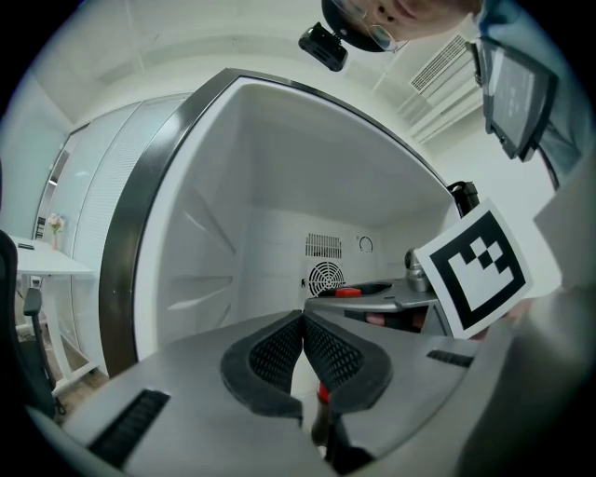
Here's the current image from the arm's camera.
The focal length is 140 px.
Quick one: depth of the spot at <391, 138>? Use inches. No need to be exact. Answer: 5 inches.
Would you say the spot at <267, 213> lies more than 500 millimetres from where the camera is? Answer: No.
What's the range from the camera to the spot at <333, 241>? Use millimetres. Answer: 307 millimetres.
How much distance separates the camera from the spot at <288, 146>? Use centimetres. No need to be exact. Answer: 14 centimetres.
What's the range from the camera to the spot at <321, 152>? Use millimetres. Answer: 143 millimetres.
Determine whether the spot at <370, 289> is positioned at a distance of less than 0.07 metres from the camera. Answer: No.
